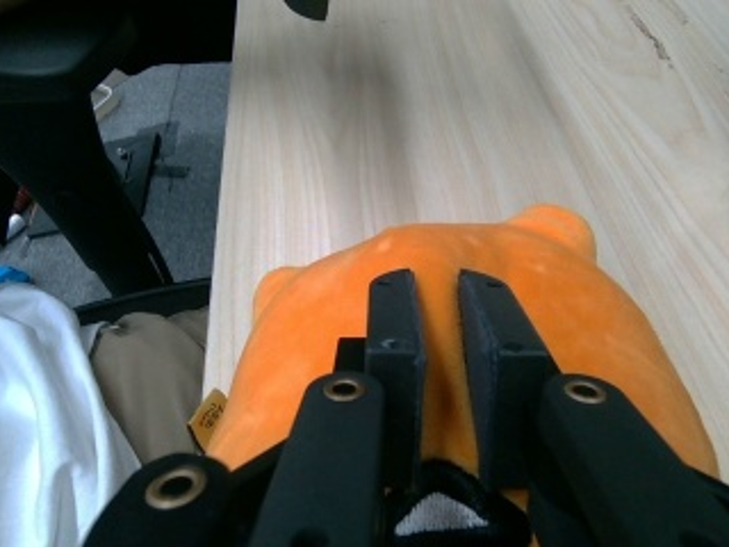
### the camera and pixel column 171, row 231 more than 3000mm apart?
no

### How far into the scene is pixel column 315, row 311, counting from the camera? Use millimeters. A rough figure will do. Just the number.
108

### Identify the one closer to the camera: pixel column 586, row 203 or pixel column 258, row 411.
pixel column 258, row 411

